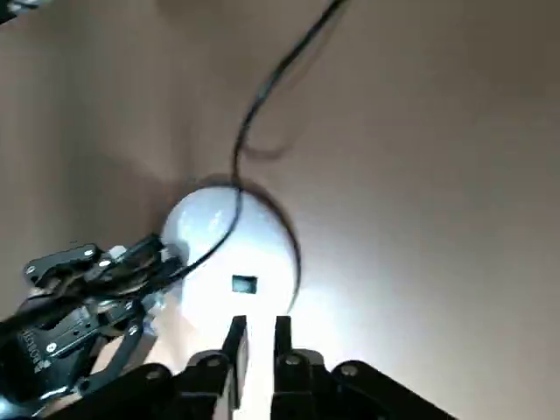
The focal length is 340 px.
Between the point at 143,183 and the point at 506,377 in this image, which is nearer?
the point at 506,377

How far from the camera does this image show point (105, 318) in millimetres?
239

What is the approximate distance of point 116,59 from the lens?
32.9 cm

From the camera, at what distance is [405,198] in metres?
0.232

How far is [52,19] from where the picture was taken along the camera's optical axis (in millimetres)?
364

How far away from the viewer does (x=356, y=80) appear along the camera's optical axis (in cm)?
23.5

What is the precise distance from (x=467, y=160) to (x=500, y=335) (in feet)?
0.378

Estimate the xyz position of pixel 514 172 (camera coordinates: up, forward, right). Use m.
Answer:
(0.023, 0.203, 0.141)

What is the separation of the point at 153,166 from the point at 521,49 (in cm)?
29.8

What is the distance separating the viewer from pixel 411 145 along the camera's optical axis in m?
0.226

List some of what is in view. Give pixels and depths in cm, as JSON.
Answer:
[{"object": "small dark switch", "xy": [243, 283], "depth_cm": 28.5}]

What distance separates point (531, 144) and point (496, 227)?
52 mm

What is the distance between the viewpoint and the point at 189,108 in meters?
0.299

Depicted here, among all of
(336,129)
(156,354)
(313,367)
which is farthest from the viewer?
(156,354)

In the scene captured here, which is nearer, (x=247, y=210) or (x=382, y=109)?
(x=382, y=109)

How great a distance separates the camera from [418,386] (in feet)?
0.801

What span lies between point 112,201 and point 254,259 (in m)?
0.183

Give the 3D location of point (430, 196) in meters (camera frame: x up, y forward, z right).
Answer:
(0.010, 0.225, 0.099)
